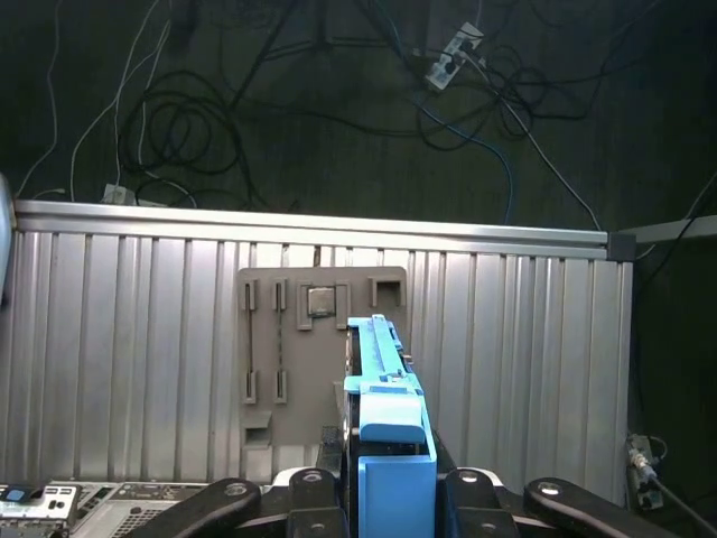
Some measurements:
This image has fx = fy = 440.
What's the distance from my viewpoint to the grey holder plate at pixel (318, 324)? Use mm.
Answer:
544 millimetres
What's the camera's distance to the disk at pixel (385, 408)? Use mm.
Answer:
112 millimetres
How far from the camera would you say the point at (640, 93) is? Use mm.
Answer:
1455 millimetres
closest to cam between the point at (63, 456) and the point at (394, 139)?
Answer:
the point at (63, 456)
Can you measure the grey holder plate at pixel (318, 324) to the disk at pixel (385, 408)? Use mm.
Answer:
436 millimetres
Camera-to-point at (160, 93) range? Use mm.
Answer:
1359 millimetres
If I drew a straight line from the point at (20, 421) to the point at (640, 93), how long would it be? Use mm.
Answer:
1807 millimetres
